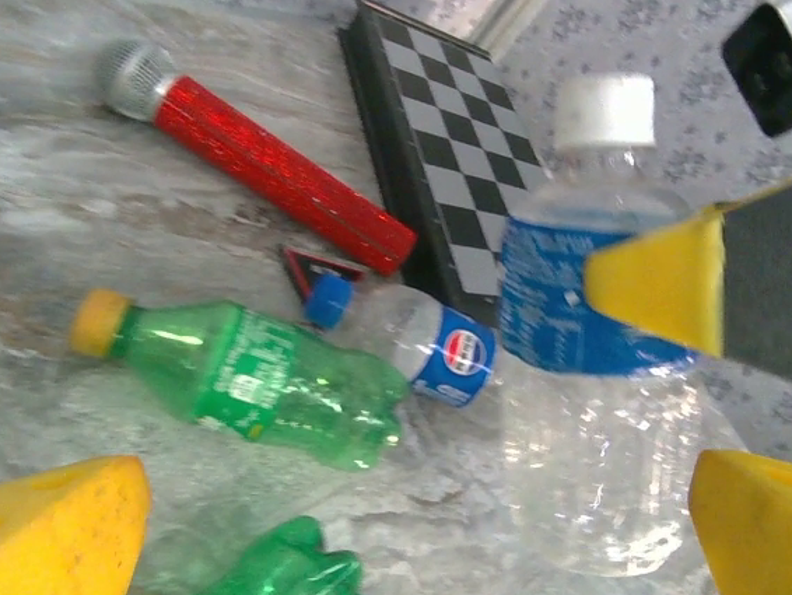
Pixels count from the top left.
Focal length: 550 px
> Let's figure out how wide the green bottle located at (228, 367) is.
2.1 inches.
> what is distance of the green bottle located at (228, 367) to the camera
9.5 inches.
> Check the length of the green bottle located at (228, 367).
6.1 inches.
